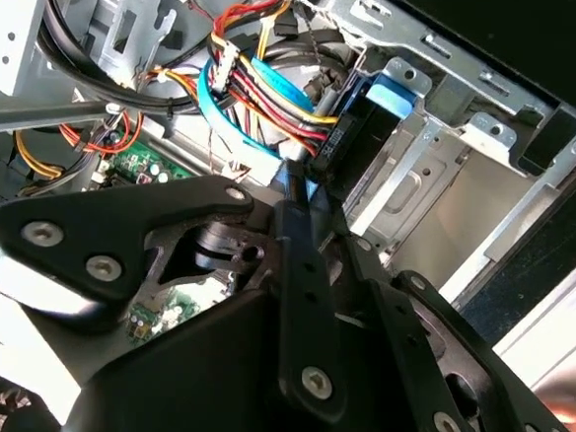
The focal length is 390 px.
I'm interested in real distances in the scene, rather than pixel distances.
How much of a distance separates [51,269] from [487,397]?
96mm

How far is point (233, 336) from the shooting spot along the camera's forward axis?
74mm

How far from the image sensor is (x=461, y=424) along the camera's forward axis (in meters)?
0.069

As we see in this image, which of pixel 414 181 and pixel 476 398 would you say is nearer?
pixel 476 398

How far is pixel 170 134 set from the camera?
32.9 cm

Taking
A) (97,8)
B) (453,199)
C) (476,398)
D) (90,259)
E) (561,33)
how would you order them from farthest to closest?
(97,8) → (453,199) → (561,33) → (476,398) → (90,259)

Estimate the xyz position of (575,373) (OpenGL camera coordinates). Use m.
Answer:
(0.247, -0.135, -0.333)

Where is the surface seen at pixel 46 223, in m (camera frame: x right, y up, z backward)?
(-0.045, -0.001, -0.071)

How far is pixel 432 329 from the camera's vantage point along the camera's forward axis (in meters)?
0.110

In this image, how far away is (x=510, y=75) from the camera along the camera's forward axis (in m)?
0.125

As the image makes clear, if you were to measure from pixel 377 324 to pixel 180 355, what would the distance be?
4.5cm

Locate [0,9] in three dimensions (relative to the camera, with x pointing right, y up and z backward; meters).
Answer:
(-0.115, 0.083, -0.155)

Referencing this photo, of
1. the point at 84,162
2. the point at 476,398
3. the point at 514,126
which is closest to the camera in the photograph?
the point at 476,398

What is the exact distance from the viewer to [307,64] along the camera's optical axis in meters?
0.229

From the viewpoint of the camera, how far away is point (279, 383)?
2.39 inches

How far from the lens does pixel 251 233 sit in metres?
0.110

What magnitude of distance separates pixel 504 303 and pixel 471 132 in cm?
6.4

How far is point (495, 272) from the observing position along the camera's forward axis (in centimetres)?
14.1

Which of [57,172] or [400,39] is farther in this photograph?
[57,172]

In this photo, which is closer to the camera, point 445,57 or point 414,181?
point 445,57

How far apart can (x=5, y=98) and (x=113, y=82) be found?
60 mm

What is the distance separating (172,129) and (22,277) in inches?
11.12
